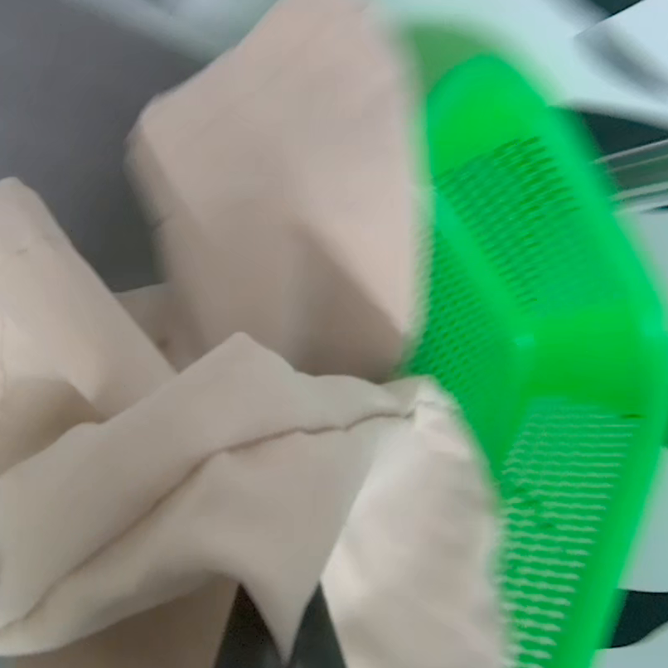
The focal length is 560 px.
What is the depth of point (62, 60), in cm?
28.3
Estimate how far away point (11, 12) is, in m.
0.272
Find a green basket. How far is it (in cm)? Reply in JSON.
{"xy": [531, 289], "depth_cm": 41.0}
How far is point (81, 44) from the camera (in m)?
0.288
